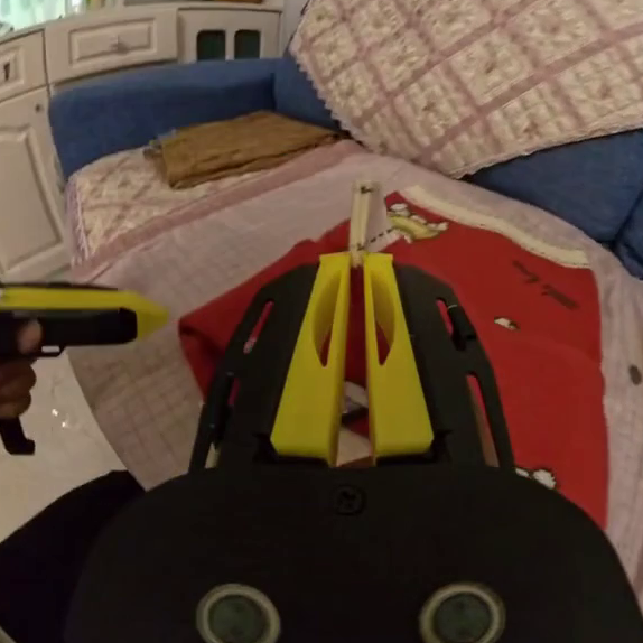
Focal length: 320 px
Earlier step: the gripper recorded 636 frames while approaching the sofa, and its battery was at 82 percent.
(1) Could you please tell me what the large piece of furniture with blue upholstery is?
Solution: A sofa.
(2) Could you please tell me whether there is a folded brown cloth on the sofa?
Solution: Yes, a folded brown cloth is lying on the sofa.
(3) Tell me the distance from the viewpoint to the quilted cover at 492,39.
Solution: Looks like 73.6 cm.
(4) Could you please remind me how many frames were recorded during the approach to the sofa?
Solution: 636 frames.
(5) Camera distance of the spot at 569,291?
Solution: 67.9 cm from the camera.
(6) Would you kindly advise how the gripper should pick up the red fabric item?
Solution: Please pinch a loose fold of the fabric gently and lift it slowly so that it doesn't snag or slip.
